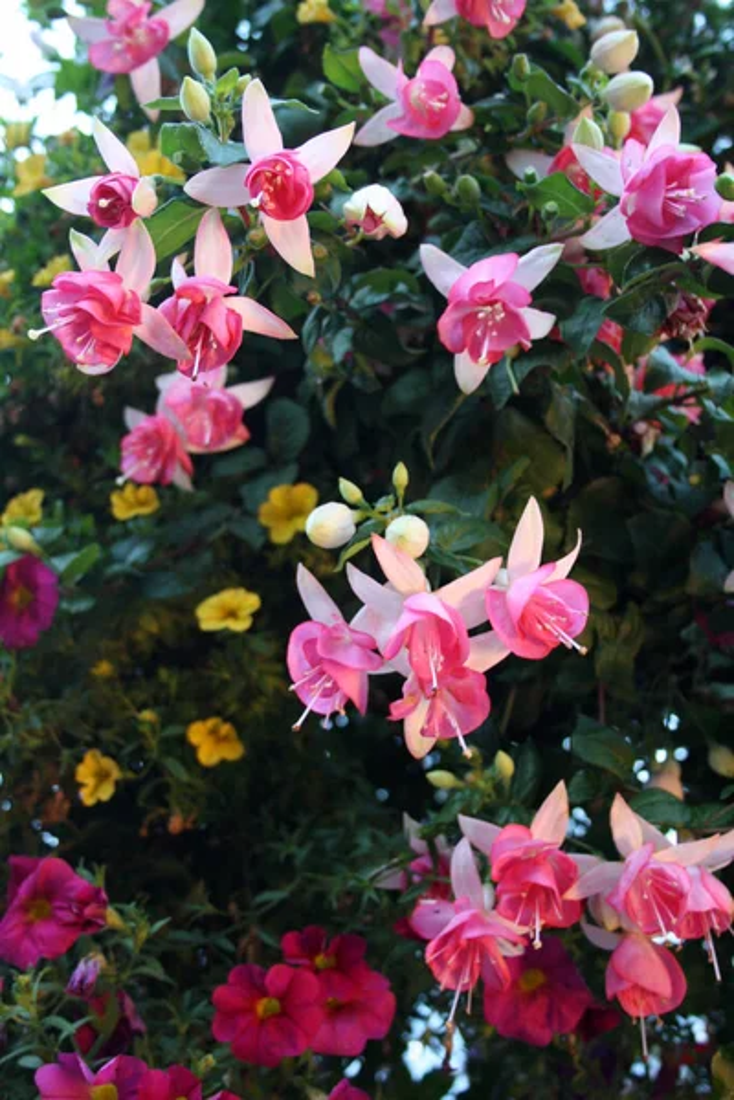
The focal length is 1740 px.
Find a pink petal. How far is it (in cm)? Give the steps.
Position in the image: (259, 123)
Edges: (254, 81), (265, 154)
Size in pixels = sqrt((265 - 254)^2 + (154 - 81)^2) = 74 px
Real size: about 2.9 cm
Distance = focal length * real size / size in pixels = 1740 * 2.9 / 74 = 68.2 cm
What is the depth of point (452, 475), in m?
0.832
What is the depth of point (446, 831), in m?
0.821
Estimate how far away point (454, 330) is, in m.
0.733
